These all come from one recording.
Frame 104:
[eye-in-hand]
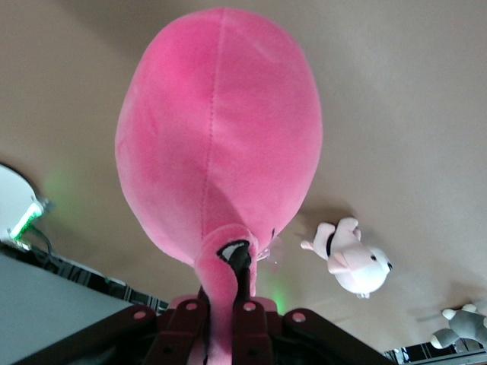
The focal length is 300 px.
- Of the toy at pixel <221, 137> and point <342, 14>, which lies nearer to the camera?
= toy at pixel <221, 137>
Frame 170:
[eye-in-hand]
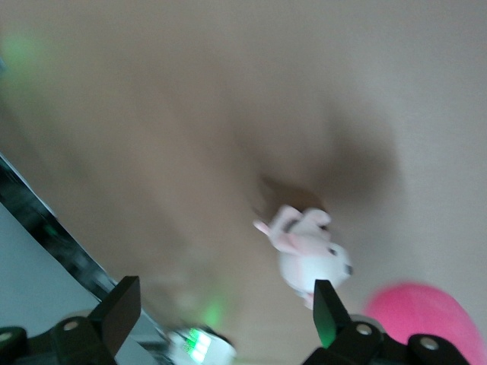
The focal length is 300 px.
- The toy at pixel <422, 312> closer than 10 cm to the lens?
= no
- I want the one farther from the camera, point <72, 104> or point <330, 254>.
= point <72, 104>
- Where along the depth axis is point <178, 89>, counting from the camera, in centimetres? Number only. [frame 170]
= 49.4
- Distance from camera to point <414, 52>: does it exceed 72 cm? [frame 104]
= no
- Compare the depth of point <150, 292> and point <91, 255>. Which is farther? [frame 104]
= point <150, 292>
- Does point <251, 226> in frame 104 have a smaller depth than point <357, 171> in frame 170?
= yes
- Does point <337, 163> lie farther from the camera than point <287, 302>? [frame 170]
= no
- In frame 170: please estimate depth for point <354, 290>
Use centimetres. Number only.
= 68.7
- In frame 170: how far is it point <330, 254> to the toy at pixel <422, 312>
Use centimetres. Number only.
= 22.1
